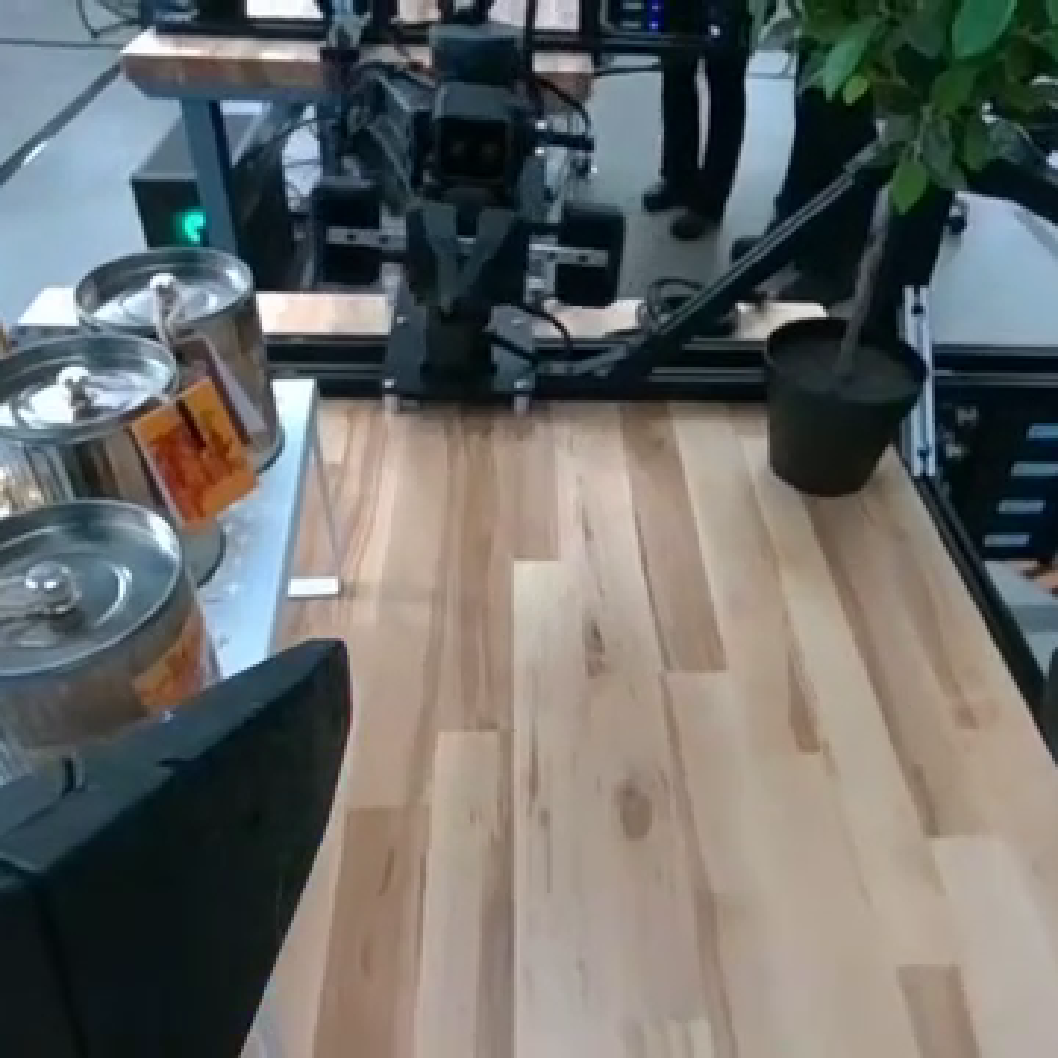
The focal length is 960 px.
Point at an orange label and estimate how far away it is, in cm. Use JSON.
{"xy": [183, 430], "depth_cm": 35.9}
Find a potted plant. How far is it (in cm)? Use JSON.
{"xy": [962, 63], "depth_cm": 51.2}
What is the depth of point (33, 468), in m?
0.341
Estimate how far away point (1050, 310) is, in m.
2.778
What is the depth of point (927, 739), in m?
0.565
